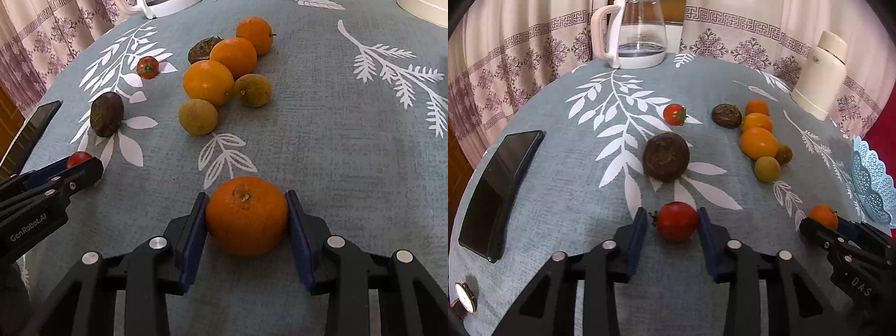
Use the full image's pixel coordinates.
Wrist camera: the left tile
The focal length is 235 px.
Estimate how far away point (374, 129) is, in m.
0.140
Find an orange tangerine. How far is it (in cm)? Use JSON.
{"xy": [247, 214], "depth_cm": 9.3}
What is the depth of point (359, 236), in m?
0.102
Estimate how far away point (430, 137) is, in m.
0.125
